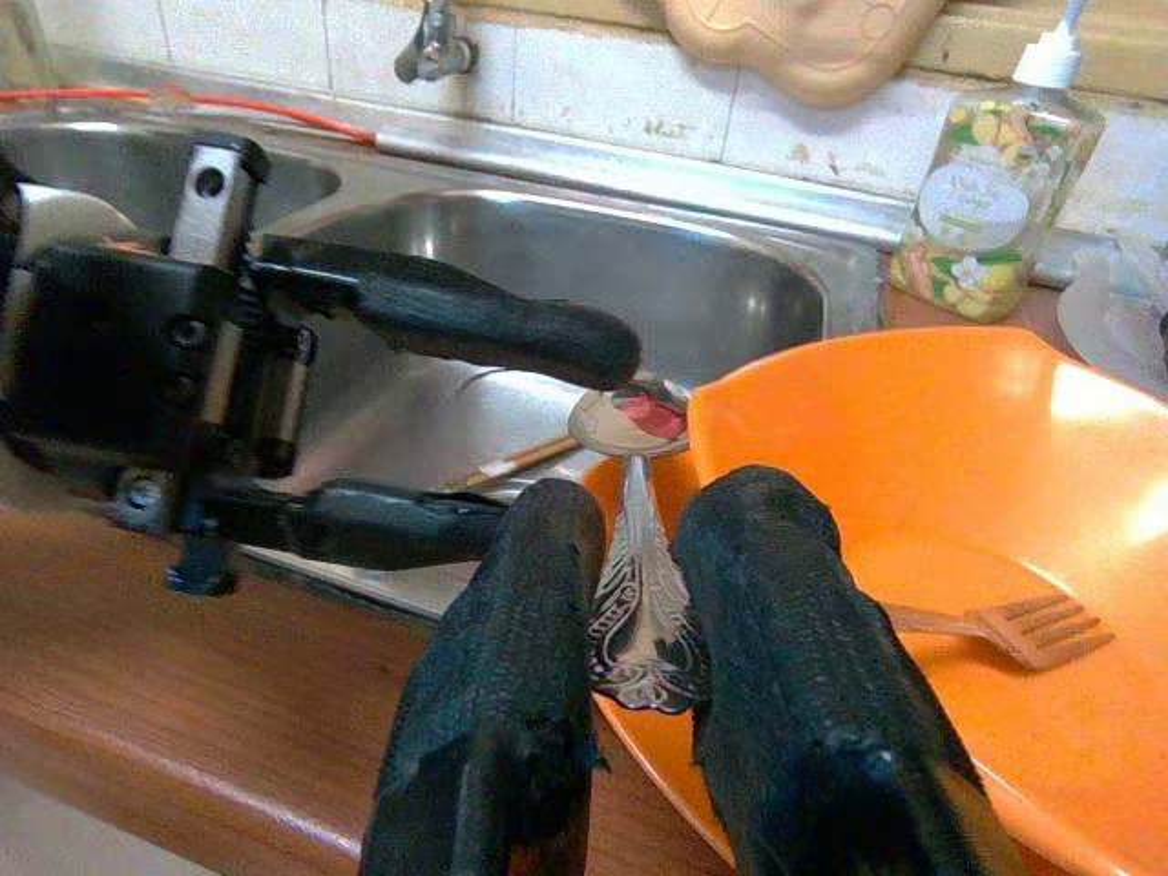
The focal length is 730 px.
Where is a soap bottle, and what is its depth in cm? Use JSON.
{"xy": [1015, 146], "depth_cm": 41.4}
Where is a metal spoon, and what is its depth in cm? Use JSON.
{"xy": [646, 652], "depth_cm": 9.2}
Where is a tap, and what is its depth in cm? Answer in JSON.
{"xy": [435, 53], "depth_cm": 58.1}
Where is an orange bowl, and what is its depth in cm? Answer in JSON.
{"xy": [988, 469], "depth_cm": 25.7}
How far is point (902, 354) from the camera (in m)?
0.264
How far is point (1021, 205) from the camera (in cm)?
42.2
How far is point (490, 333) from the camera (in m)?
0.155
